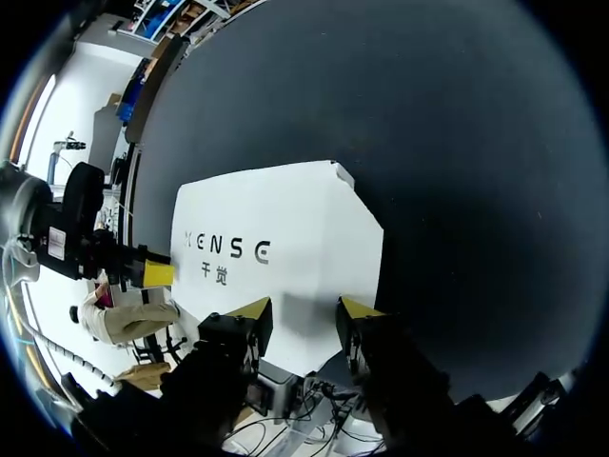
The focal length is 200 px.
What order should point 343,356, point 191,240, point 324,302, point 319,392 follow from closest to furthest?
1. point 324,302
2. point 343,356
3. point 191,240
4. point 319,392

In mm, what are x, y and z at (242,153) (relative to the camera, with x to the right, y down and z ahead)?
(-72, -84, 204)

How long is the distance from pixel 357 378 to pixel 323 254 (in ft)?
0.227

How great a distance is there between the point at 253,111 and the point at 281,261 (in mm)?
182

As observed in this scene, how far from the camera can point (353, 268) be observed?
0.116 m

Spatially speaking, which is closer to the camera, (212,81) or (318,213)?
(318,213)

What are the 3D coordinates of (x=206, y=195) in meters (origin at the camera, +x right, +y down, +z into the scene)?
(-0.096, -0.032, 0.173)

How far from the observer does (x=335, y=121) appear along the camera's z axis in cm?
15.2

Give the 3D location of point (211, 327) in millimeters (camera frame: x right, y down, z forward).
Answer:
(-40, 42, 71)

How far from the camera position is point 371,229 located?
0.403 feet

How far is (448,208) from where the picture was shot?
0.110 metres

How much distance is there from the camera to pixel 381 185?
133 mm

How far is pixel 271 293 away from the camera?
124 millimetres

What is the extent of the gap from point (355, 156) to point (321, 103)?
67mm

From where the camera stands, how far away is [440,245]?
4.41 inches

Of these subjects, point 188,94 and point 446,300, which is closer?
point 446,300

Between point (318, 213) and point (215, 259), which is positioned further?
point (215, 259)

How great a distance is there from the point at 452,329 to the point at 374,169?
0.132m

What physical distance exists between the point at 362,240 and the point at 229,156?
18.3 centimetres

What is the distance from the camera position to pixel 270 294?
124 millimetres

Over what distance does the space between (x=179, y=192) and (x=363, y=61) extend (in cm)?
25.4

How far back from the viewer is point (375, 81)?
0.134 meters

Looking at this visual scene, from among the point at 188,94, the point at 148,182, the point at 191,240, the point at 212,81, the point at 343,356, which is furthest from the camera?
the point at 148,182
